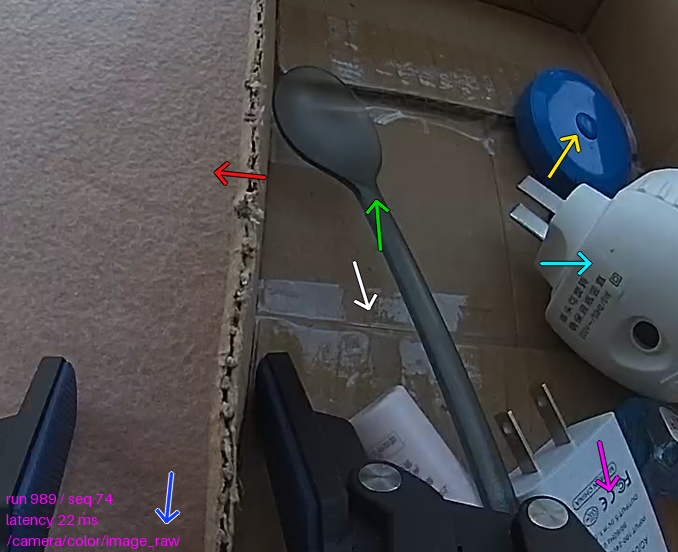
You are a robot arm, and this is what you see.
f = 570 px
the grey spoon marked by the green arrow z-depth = 15cm.
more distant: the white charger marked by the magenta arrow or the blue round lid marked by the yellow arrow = The blue round lid.
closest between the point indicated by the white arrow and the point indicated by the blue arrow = The point indicated by the blue arrow.
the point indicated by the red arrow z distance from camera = 16cm.
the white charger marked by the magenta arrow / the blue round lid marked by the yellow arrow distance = 12cm.
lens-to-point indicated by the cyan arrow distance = 14cm.
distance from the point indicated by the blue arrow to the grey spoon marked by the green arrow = 9cm.
